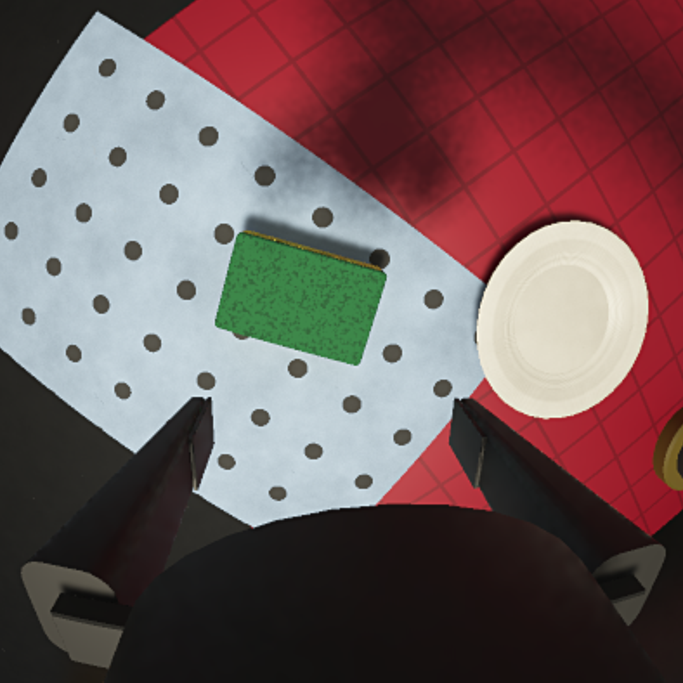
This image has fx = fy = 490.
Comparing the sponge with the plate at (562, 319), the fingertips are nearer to the sponge.
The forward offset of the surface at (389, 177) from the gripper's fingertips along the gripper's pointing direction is 194 mm.
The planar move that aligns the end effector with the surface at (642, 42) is 271 mm to the right and 216 mm up.
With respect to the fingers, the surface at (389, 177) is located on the right.
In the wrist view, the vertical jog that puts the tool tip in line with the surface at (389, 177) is 87 mm up.
